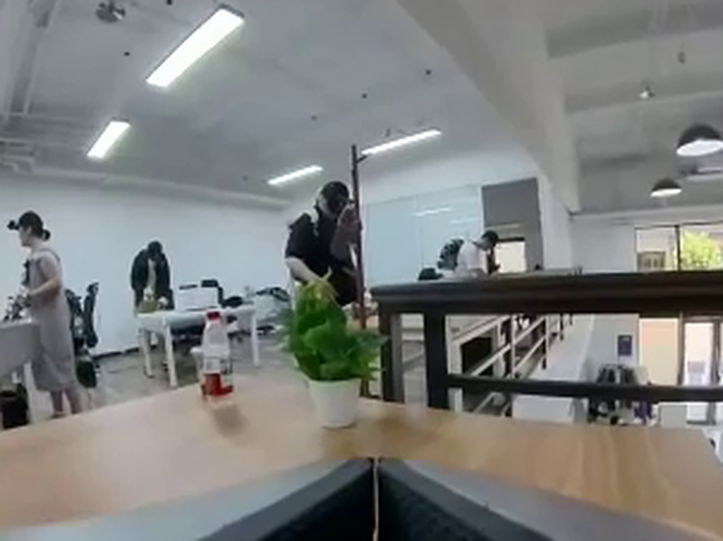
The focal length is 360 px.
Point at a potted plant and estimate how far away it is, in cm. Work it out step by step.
Location: (336, 357)
Opposite edges: (309, 286), (358, 398)
Apparent size = sqrt((358 - 309)**2 + (398 - 286)**2) = 122 px
Actual size ~ 21.9 cm
Distance from the camera = focal length * actual size / apparent size = 360 * 21.9 / 122 = 64.6 cm
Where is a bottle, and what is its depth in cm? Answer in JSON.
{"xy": [214, 341], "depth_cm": 72.9}
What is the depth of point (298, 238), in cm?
229.3
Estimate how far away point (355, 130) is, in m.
5.594
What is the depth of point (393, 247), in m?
5.500
